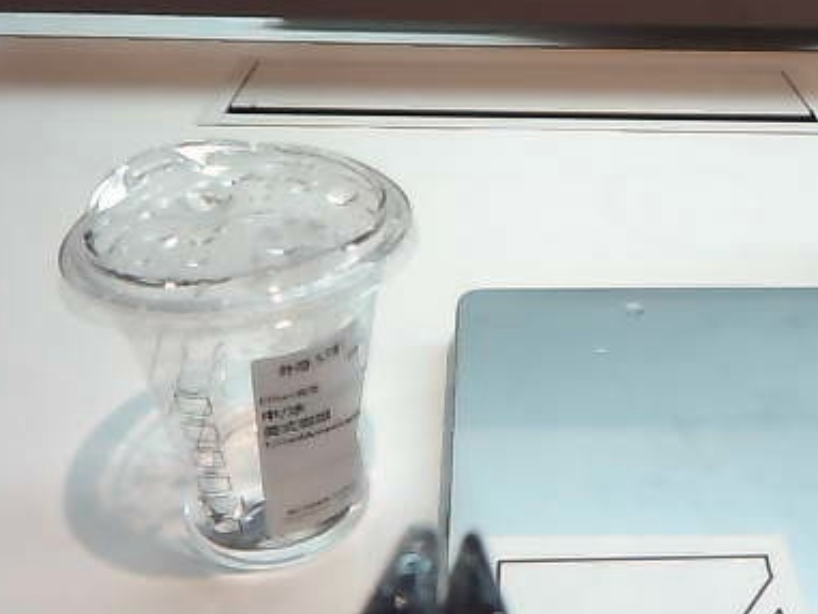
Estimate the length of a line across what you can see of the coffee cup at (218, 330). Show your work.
Real size ~ 11.5 cm
Edges: (186, 519), (252, 142)
Size in pixels = sqrt((252 - 186)**2 + (519 - 142)**2) = 383 px
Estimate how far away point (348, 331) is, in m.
0.267
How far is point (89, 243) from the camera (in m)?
0.258
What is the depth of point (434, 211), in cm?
50.3
